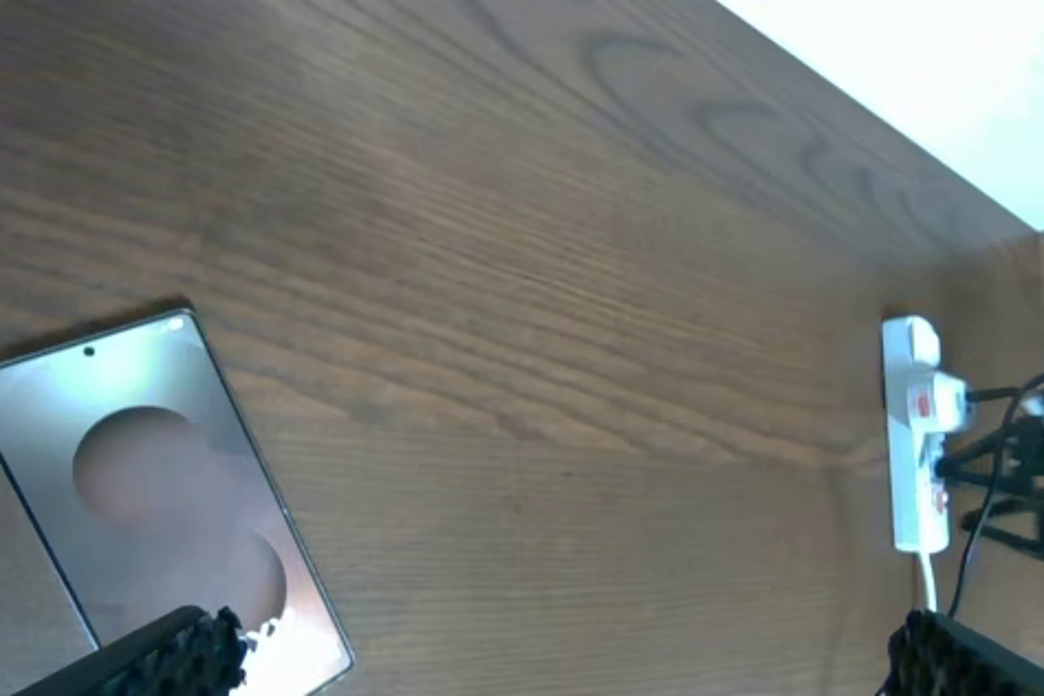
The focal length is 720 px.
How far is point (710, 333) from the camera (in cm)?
49.2
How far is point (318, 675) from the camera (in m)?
0.29
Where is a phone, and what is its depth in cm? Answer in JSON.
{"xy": [115, 430], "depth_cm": 25.6}
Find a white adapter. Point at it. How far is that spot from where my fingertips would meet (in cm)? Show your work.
Where the fingertips would meet: pixel (558, 650), depth ≈ 9.5 cm
White adapter: pixel (928, 410), depth ≈ 59.8 cm
Forward = object depth - fingertip depth = 59.8 - 9.5 = 50.3 cm
Right of the fingertips ≈ 30.5 cm
Down from the fingertips ≈ -2.2 cm
Total distance = √(forward² + right² + down²) = √(50.3² + 30.5² + (-2.2)²) = 58.9 cm
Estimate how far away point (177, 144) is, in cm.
29.0
